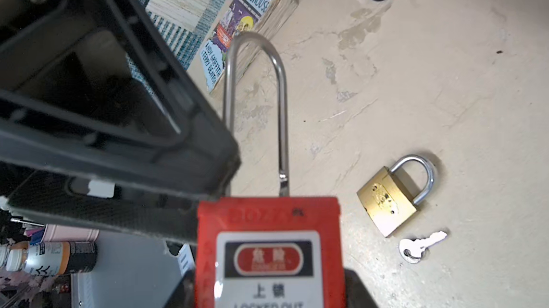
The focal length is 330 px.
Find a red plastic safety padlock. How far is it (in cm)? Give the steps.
Pixel: (267, 302)
Opposite edges: (199, 216), (339, 216)
Span in pixels = 339 − 199 = 140 px
Actual span ≈ 3.7 cm
Distance from the camera = focal length × actual span ÷ span in pixels = 330 × 3.7 ÷ 140 = 8.7 cm
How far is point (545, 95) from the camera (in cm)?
24.6
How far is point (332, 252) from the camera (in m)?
0.085
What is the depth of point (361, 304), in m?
0.078
